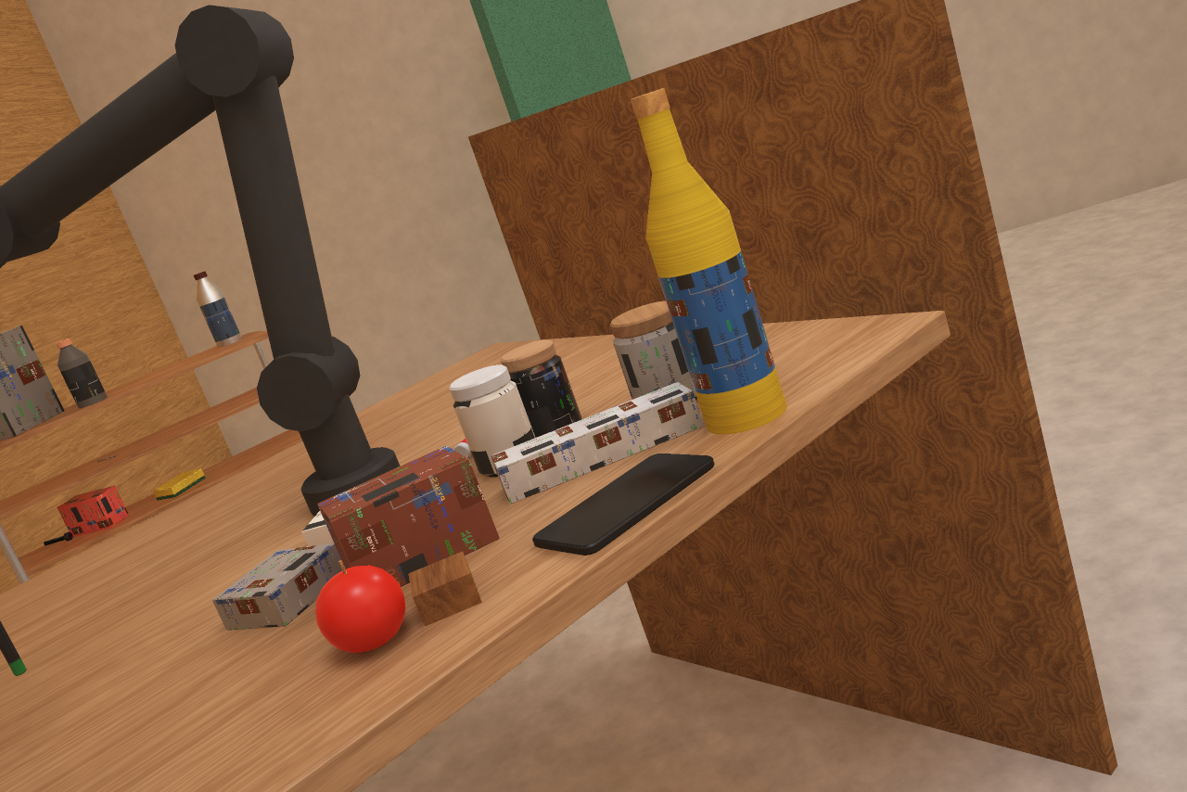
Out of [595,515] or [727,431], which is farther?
[727,431]

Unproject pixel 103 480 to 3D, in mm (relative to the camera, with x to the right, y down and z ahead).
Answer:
(-1793, 310, 3839)

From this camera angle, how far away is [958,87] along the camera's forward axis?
1.07 meters

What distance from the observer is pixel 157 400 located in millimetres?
4273

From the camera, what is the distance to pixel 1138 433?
2106mm

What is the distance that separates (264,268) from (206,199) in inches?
141.51

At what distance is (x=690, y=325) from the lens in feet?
2.99

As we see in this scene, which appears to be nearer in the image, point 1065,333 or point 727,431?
point 727,431

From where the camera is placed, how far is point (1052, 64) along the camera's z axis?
3.77 metres

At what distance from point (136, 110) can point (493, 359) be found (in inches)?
26.16

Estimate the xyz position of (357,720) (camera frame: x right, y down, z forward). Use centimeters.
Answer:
(-15.0, 20.6, 66.8)

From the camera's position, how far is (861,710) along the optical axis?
156.9 cm

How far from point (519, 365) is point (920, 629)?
0.71 meters

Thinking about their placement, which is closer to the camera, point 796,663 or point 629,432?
point 629,432

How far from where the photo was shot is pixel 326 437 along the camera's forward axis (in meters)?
1.08

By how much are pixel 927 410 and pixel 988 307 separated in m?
0.16

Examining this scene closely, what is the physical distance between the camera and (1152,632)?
1522 mm
